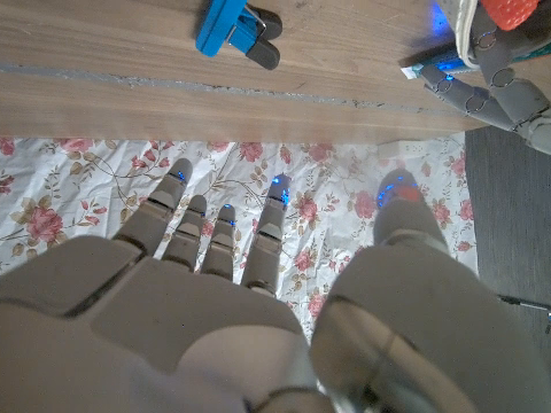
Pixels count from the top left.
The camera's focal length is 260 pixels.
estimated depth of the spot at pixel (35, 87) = 25.3 centimeters.
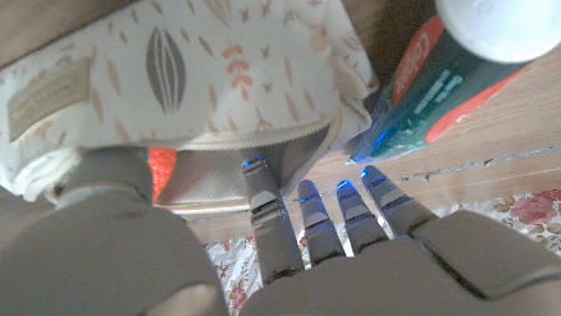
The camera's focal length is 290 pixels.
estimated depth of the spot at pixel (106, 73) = 9.9 centimeters.
